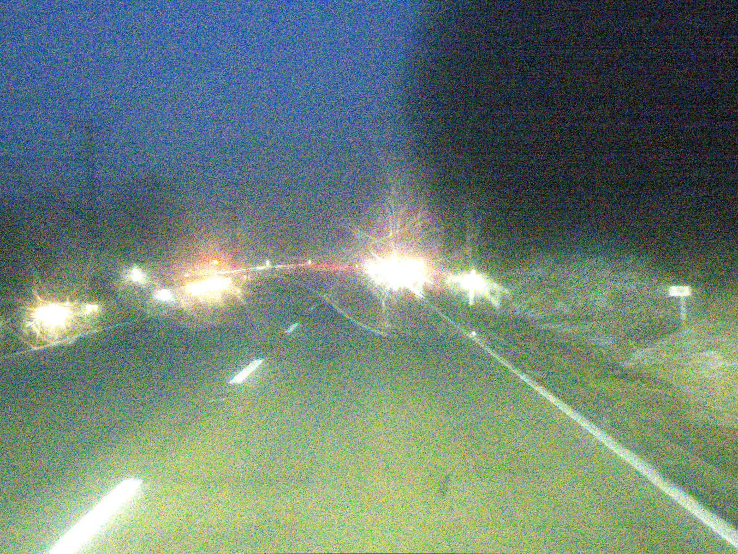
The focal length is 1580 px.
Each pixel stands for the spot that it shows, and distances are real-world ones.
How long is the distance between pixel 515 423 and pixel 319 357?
26.3 ft

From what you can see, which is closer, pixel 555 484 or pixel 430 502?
pixel 430 502

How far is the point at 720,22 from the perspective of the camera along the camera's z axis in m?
26.5

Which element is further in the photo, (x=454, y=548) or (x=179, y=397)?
(x=179, y=397)

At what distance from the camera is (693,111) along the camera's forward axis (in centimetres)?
3120

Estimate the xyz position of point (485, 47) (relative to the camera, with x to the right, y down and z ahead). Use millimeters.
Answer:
(3531, -6946, 48116)

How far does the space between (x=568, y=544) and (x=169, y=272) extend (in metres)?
34.8

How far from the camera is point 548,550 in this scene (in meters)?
8.11

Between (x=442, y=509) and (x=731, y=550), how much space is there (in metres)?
1.98

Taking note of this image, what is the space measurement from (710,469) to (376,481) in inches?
90.0

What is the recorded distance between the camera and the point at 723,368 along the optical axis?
51.9 ft

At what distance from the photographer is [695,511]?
9.24 m

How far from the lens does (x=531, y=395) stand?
16.7 metres

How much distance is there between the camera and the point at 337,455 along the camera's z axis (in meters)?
11.8

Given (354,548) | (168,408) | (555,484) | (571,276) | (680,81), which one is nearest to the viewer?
(354,548)

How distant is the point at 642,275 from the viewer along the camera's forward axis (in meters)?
34.9

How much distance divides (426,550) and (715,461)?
3.65 meters

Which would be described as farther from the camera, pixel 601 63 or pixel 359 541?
pixel 601 63

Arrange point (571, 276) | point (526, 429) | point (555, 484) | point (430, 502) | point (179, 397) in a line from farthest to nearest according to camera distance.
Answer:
point (571, 276)
point (179, 397)
point (526, 429)
point (555, 484)
point (430, 502)

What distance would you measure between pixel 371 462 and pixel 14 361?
36.9 ft

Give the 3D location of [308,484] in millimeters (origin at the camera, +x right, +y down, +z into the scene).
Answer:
(-391, 1346, 10318)

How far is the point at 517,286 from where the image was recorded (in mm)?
42966

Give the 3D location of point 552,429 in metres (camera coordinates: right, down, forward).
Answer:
(1.59, 1.31, 13.66)
